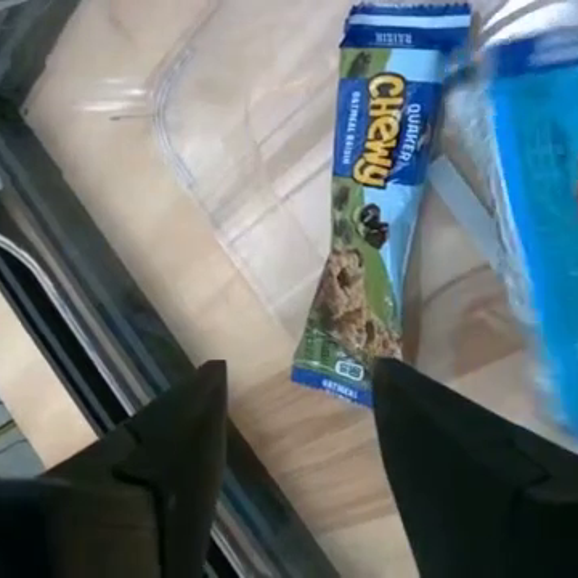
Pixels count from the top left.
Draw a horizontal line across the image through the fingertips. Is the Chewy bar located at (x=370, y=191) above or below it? above
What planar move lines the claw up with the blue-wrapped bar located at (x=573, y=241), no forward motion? right: 7.5 centimetres, up: 2.2 centimetres
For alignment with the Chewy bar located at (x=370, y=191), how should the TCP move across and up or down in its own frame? right: 2.6 centimetres, up: 2.9 centimetres
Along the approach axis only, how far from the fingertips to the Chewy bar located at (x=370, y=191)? 7.2 centimetres
